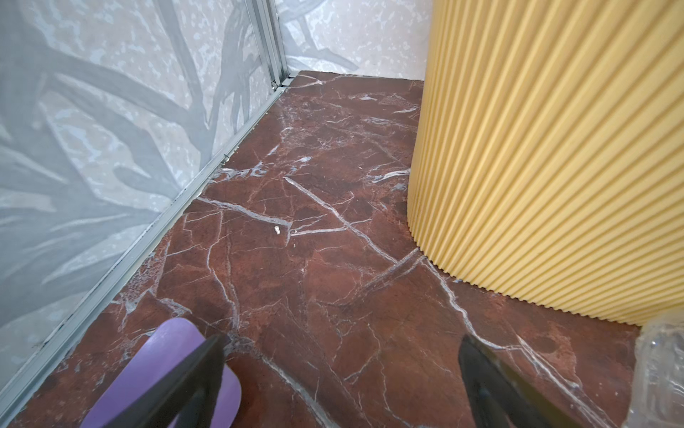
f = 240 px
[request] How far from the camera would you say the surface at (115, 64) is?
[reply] about 22.8 cm
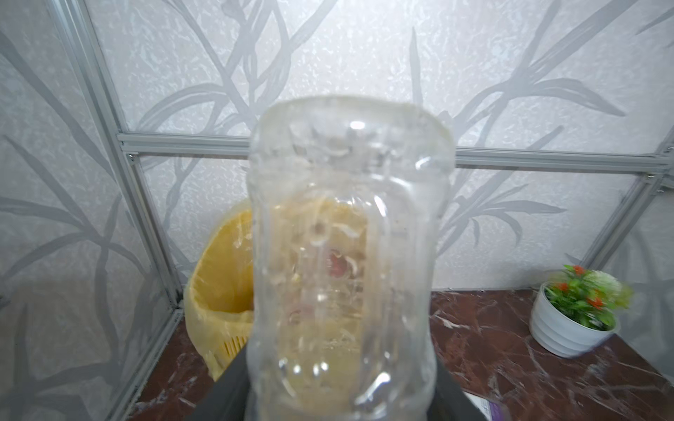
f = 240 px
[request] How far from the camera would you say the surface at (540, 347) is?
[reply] about 56.5 cm
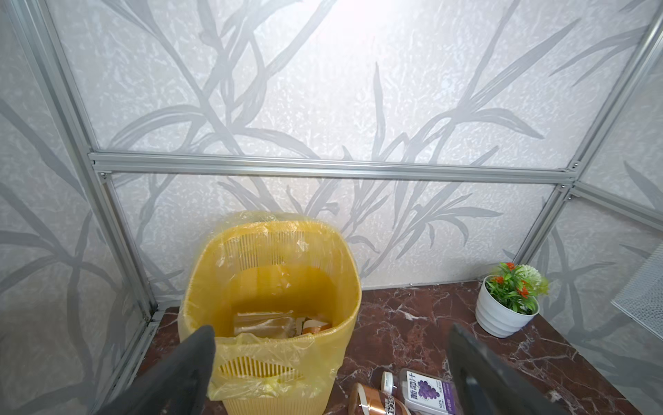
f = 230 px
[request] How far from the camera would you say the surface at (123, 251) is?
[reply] about 53.6 cm
